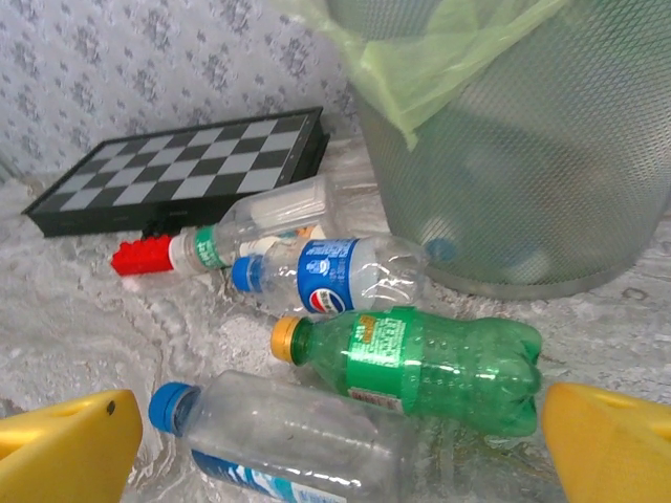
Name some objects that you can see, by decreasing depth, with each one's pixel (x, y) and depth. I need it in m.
black chessboard box: [159, 182]; 0.475 m
clear plastic bottle: [306, 208]; 0.335 m
clear plastic bottle: [299, 276]; 0.295 m
mesh trash bin: [545, 174]; 0.218 m
clear plastic bottle: [286, 442]; 0.205 m
green plastic bottle: [483, 374]; 0.204 m
green plastic bag: [409, 80]; 0.195 m

